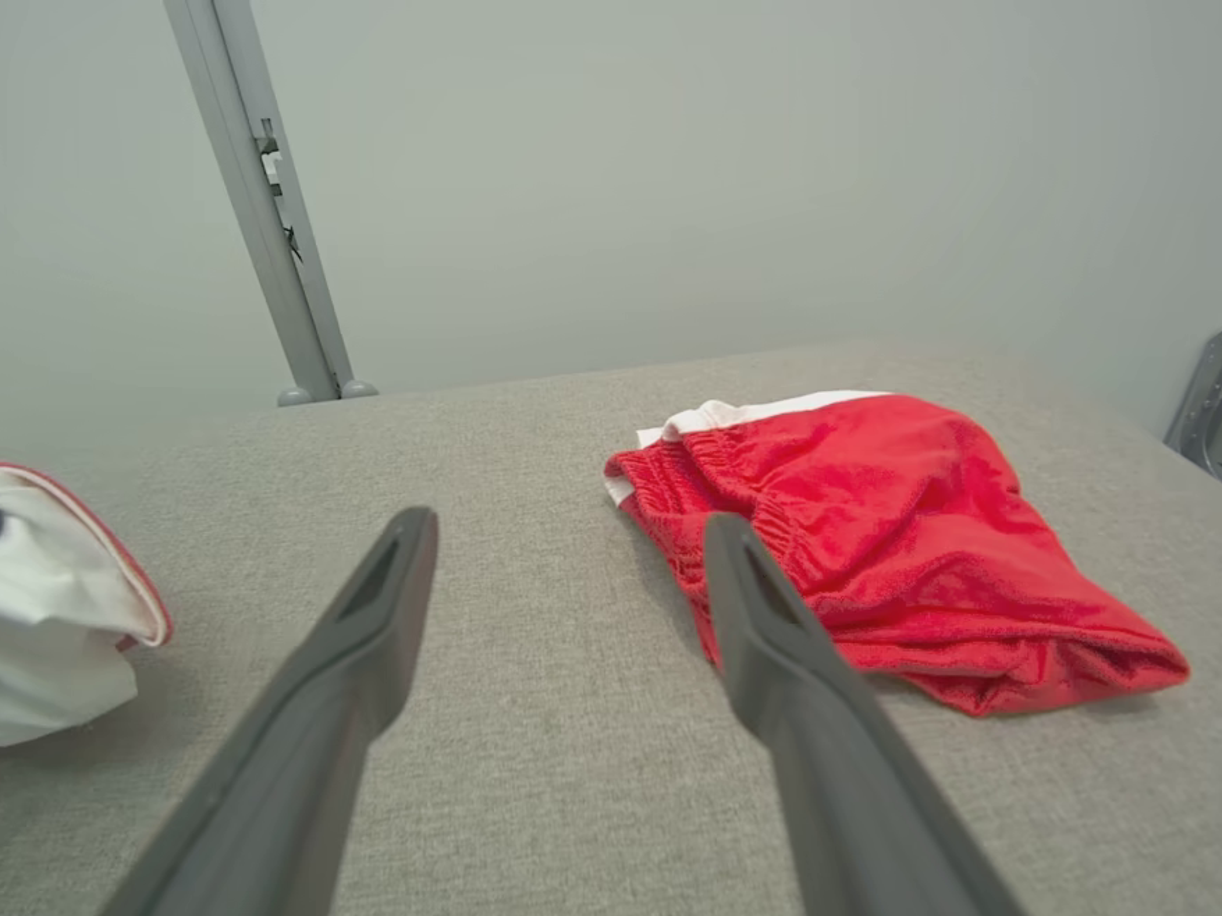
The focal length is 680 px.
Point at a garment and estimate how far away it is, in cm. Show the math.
Pixel: (865, 478)
Endpoints: (607, 487), (1099, 588)
Span in the image = √((1099 − 607)² + (588 − 487)²) = 502 px
Real span ≈ 18.1 cm
Distance from the camera = focal length × real span ÷ span in the image = 680 × 18.1 ÷ 502 = 24.5 cm
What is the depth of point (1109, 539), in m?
0.268
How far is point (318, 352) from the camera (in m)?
0.712
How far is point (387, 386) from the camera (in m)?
0.733
